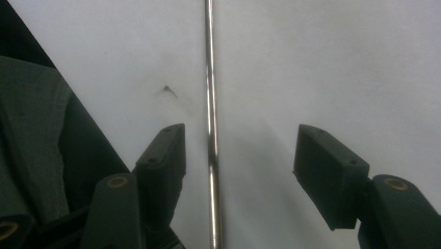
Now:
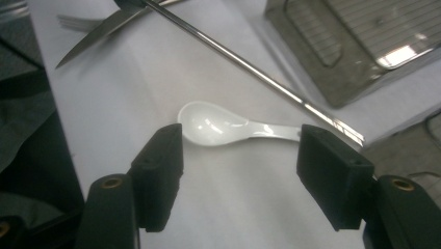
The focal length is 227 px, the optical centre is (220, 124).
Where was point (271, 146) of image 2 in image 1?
out of view
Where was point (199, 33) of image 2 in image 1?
out of view
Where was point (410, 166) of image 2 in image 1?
out of view
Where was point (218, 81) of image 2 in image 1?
out of view
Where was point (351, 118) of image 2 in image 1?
out of view
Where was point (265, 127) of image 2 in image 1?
out of view
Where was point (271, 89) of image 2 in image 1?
out of view
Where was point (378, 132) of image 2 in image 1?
out of view
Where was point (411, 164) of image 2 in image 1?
out of view
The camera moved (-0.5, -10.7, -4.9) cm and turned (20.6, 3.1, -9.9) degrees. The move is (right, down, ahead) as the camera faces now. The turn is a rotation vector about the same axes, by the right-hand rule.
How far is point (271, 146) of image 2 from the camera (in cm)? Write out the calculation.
Match in image 1: out of view, so can't triangulate
Depth ≈ 22.1 cm
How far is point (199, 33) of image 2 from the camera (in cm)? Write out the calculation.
Match in image 1: out of view, so can't triangulate
Depth ≈ 26.4 cm
